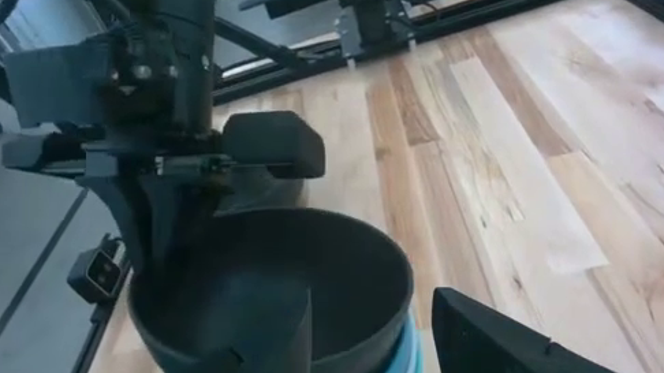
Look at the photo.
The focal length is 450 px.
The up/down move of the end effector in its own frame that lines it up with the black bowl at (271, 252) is 69 mm down.
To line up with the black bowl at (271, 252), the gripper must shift left.
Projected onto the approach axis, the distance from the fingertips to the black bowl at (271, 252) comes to 189 mm.
